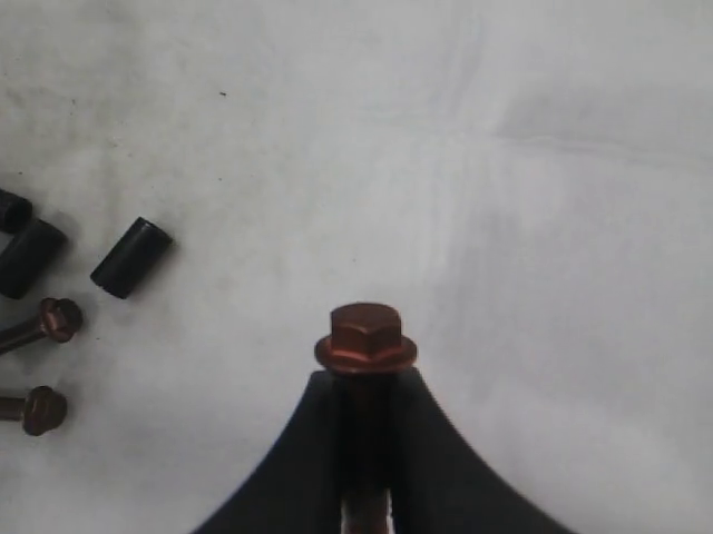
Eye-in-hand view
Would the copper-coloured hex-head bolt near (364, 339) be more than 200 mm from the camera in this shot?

no

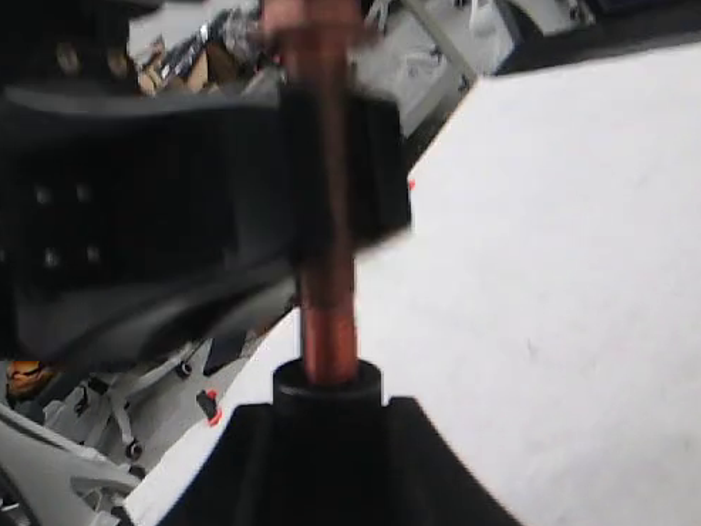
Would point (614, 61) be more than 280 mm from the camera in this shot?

yes

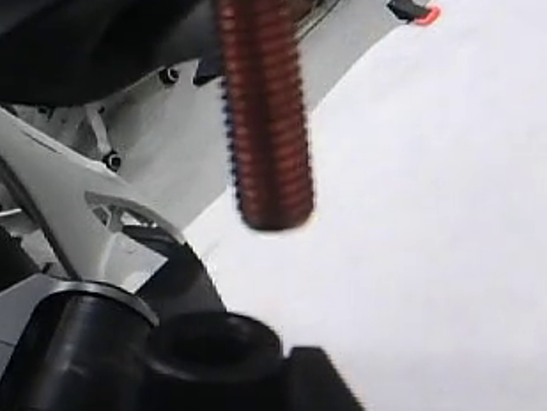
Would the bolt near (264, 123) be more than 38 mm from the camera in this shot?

yes

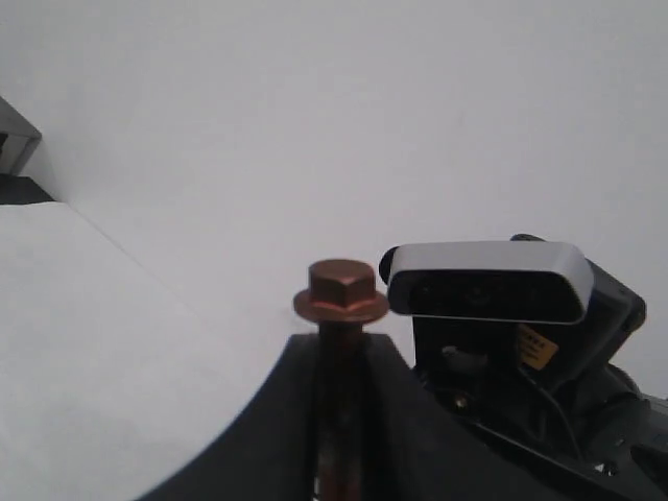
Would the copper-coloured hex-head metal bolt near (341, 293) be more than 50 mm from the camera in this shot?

yes

